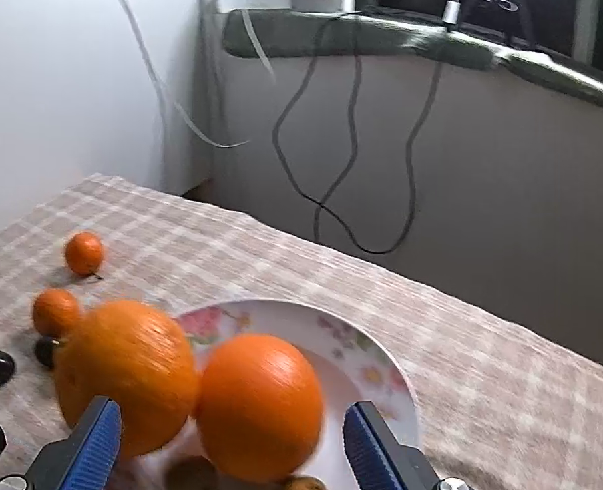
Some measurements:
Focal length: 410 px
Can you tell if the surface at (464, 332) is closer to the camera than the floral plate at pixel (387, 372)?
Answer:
No.
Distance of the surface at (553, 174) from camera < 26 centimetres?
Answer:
No.
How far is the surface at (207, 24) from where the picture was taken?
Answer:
0.615 metres.
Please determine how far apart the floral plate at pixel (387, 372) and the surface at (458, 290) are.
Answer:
0.454 metres.
